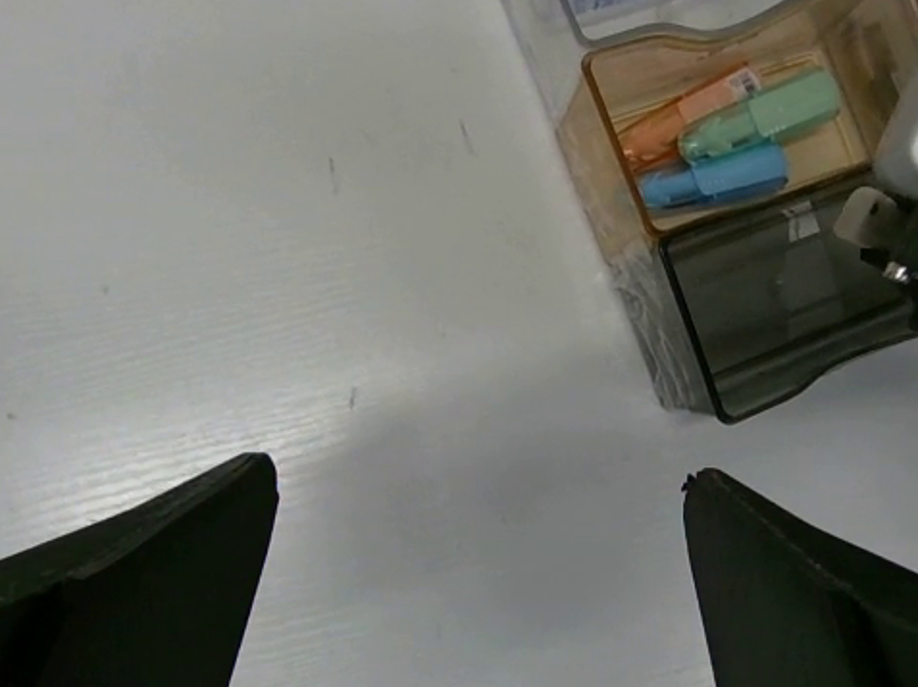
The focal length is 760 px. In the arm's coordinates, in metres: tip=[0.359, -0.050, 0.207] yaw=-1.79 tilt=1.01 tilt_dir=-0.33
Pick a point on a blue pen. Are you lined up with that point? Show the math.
Blue pen: pixel (747, 174)
Spot straight below the gripper: (419, 480)
Error right in the picture ≈ 0.151 m
Error up in the picture ≈ 0.146 m
Picture right, in the arm's axes = (cos(yaw), sin(yaw)) = (cos(-1.79), sin(-1.79)) = (-0.217, -0.976)
Picture up, in the arm's axes = (-sin(yaw), cos(yaw)) = (0.976, -0.217)
Move = error right × picture right + error up × picture up = 0.151 × (-0.217, -0.976) + 0.146 × (0.976, -0.217) = (0.110, -0.179) m
Target = tip + move = (0.359, -0.050) + (0.110, -0.179) = (0.469, -0.229) m
Distance to move = √(0.110² + (-0.179)²) = 0.210 m
Lined up (within 0.02 m)? 0.210 ≥ 0.02, so no
